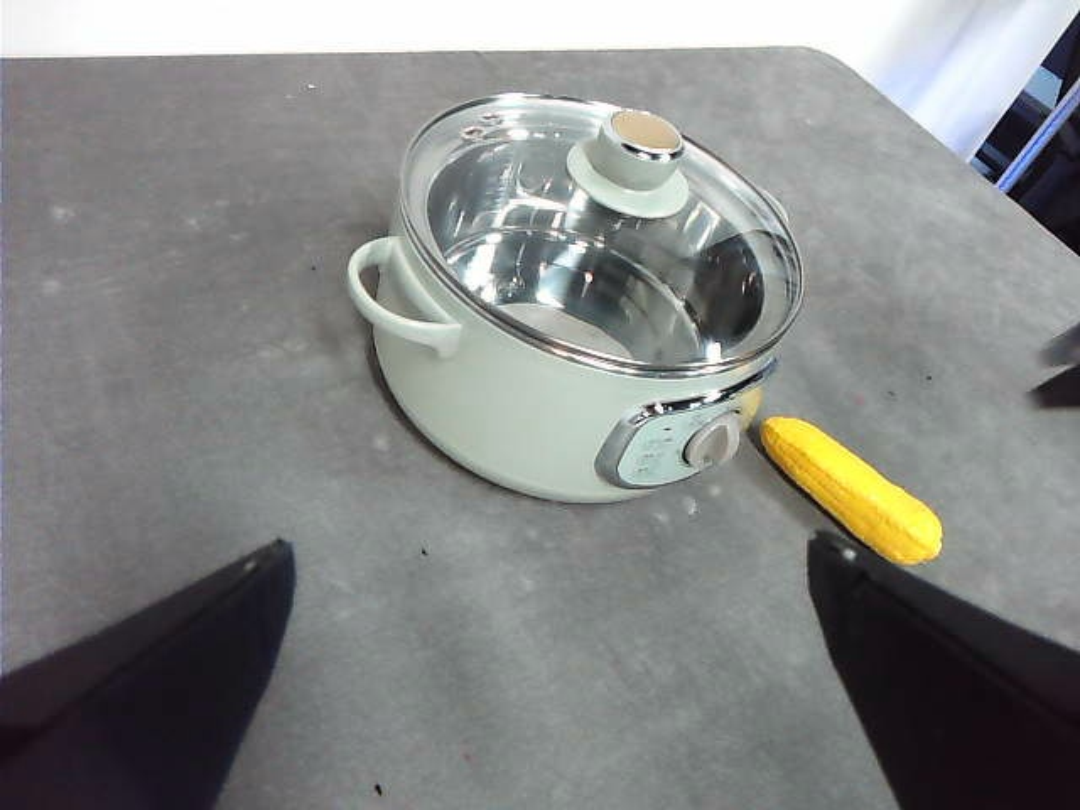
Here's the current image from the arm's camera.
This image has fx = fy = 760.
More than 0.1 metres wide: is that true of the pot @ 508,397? yes
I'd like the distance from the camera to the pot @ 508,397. Estimated at 39.0 centimetres.
